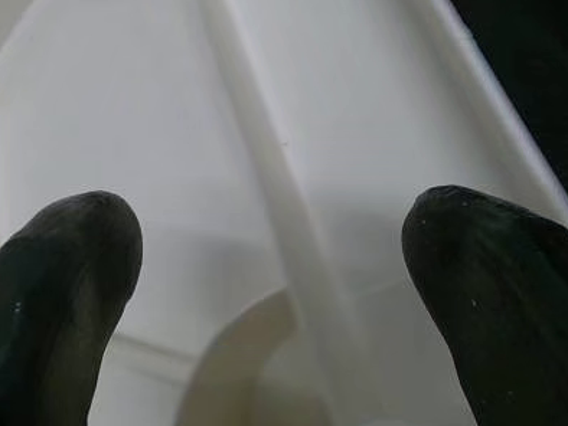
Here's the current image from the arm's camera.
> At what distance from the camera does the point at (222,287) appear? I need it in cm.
14.5 cm
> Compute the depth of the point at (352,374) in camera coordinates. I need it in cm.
12.7 cm
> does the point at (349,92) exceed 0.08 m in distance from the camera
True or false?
true
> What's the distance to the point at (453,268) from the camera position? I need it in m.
0.089 m
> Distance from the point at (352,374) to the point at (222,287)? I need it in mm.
38 mm
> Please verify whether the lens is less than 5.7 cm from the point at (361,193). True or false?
false
